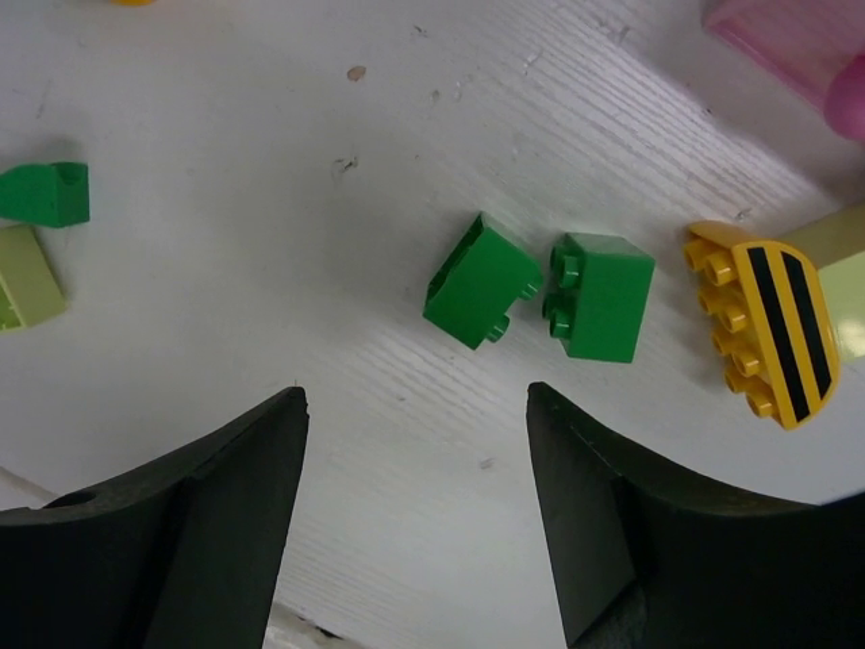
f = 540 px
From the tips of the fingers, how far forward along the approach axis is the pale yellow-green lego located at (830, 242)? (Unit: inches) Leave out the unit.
1.4
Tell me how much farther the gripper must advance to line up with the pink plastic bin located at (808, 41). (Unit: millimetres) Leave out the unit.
57
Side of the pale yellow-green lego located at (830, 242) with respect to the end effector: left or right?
right
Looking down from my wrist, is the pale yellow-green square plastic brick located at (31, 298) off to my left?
Yes
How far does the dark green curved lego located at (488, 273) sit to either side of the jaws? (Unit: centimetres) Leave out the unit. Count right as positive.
2.0
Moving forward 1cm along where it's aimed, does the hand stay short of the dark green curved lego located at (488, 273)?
Yes
